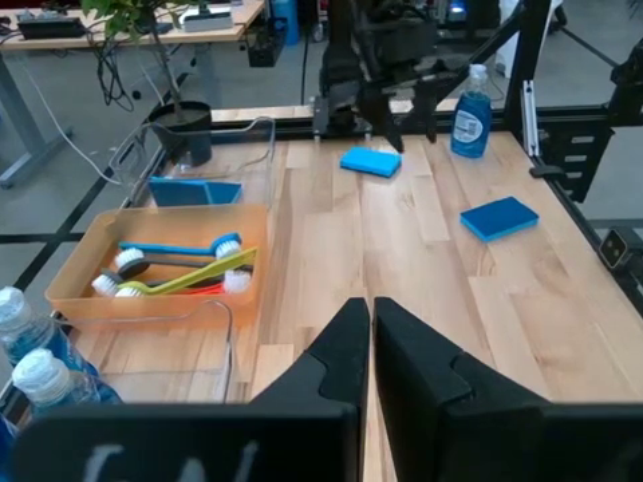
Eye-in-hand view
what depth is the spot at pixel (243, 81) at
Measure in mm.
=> Close to 3472 mm.
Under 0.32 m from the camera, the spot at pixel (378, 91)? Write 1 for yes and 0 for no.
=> 0
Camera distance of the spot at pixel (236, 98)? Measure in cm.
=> About 320.9 cm.
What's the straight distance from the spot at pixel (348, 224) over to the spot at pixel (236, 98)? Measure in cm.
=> I'd say 278.6 cm.
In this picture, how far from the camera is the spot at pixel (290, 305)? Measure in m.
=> Its depth is about 0.573 m.
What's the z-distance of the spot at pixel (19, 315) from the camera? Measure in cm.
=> Its depth is about 38.4 cm.
